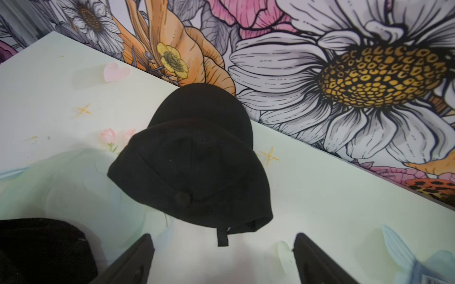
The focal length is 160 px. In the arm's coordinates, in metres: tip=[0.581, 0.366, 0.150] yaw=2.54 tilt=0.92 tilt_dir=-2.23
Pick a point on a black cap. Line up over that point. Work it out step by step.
Black cap: at (188, 168)
Spot straight below the gripper: (216, 235)
Gap right in the picture ~ -0.036 m
Gap up in the picture ~ 0.064 m
Picture right, in the arm's axes = (cos(yaw), sin(yaw)) = (cos(2.54), sin(2.54)) = (-0.824, 0.566)
Picture up, in the arm's axes = (-sin(yaw), cos(yaw)) = (-0.566, -0.824)
Move = gap right * picture right + gap up * picture up = -0.036 * (-0.824, 0.566) + 0.064 * (-0.566, -0.824) = (-0.007, -0.073) m
Target = tip + move = (0.581, 0.366) + (-0.007, -0.073) = (0.574, 0.293) m
Distance to move = sqrt((-0.007)**2 + (-0.073)**2) = 0.073 m
Lined up already (within 0.02 m)? 0.073 >= 0.02, so no
